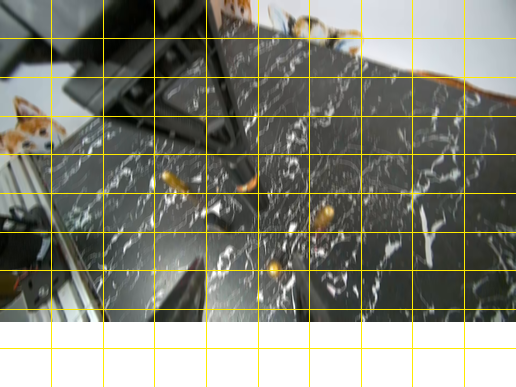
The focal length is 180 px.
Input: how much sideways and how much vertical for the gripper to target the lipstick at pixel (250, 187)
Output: 0.0 in to the left; 0.4 in up
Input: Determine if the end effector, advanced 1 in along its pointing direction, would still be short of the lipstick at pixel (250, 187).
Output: yep
